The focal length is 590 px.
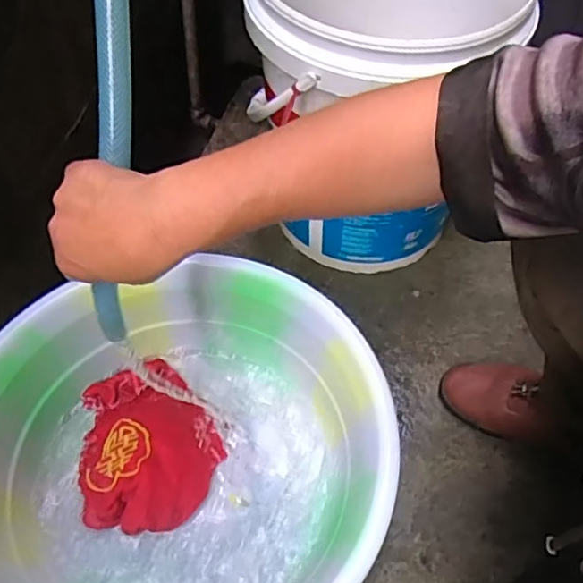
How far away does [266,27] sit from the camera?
0.58 m

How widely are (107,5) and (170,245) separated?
0.15 metres

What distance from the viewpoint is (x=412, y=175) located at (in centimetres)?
35.3

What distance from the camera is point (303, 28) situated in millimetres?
550

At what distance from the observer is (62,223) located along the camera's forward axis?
1.261 ft

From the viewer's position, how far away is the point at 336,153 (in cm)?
34.8

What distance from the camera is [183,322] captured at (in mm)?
706

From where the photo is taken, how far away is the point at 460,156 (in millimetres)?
336

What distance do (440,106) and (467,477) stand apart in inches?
18.57

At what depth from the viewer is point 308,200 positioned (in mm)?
359

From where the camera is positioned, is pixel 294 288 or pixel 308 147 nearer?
pixel 308 147

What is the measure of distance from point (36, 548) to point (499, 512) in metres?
0.49

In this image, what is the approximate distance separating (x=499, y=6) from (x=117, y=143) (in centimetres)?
50.3

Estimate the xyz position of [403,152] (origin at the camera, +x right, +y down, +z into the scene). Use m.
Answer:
(0.066, -0.079, 0.345)

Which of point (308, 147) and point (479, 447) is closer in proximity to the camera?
point (308, 147)

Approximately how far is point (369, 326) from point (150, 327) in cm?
27.9

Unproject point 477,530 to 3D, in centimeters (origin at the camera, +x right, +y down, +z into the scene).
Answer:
(20.6, 26.4, 62.5)

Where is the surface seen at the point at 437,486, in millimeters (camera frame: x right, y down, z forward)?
(168, 225, 656)

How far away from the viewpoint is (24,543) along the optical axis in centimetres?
57.3

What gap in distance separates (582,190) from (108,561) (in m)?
0.56
